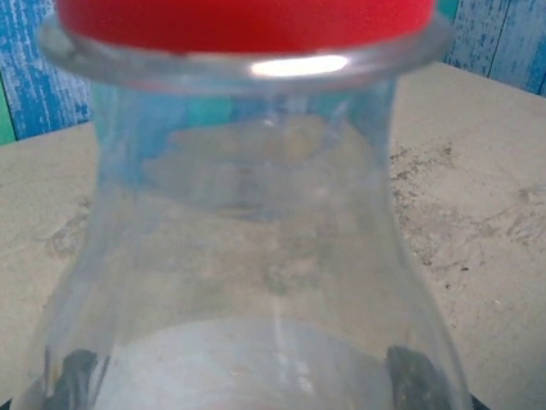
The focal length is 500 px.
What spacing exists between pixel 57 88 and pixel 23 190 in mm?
149

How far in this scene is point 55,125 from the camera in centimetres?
54.8

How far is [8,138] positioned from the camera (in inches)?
20.37

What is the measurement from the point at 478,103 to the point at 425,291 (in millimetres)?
383

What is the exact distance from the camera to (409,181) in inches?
19.35

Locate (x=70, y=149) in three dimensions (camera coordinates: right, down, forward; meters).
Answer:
(-0.208, -0.057, 0.498)

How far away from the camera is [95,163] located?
1.577 ft

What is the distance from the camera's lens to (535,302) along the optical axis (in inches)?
14.45

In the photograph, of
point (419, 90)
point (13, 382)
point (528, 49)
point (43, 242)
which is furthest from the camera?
point (528, 49)

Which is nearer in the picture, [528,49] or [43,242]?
[43,242]

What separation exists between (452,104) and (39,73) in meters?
0.50

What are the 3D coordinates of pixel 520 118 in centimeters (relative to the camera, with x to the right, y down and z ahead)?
(30.0, -10.5, 62.7)

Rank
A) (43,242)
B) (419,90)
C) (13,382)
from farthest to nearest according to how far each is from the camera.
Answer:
(419,90) → (43,242) → (13,382)

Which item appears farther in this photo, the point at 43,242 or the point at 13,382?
the point at 43,242

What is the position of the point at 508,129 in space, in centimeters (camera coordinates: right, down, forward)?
(27.3, -8.9, 60.1)

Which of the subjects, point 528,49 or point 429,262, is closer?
point 429,262

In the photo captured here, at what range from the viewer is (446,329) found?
1.110ft

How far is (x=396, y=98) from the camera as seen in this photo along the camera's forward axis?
65.5cm

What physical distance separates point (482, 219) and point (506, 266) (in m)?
0.06

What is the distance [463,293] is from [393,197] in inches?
4.80

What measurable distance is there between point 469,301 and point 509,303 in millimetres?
28

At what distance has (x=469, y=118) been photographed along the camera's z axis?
619mm

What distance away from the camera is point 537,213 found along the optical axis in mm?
460
